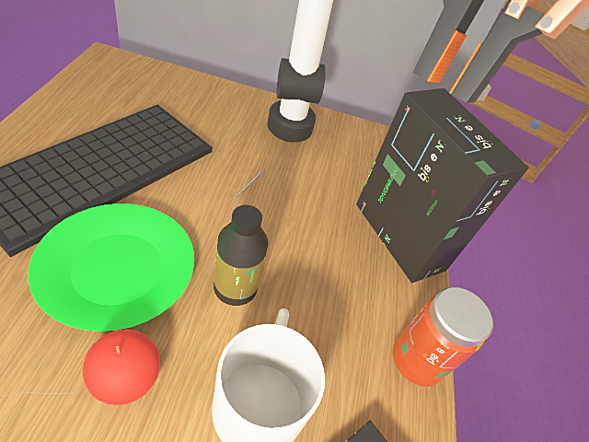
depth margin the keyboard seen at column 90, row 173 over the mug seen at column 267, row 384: 123 millimeters.
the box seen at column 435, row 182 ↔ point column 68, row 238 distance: 431 millimeters.
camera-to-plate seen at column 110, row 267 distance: 498 millimeters.
